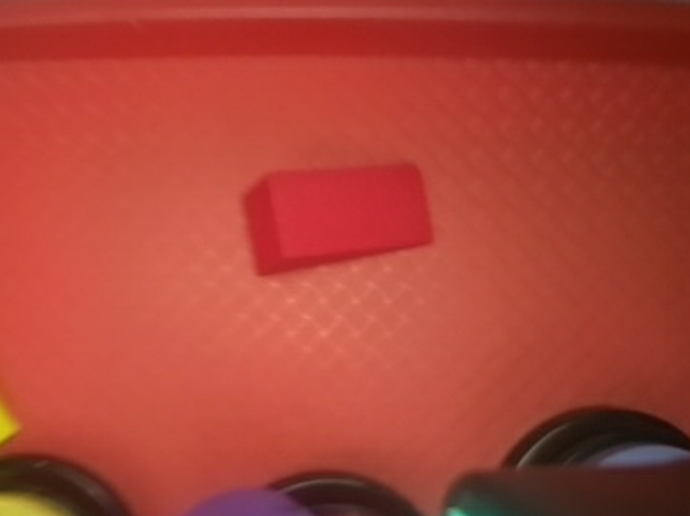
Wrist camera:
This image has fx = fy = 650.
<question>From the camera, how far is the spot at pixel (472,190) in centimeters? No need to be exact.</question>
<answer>approx. 25 cm</answer>
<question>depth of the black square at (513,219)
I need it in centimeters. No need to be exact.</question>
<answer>not in frame</answer>
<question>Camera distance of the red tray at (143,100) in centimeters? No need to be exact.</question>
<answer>approx. 24 cm</answer>
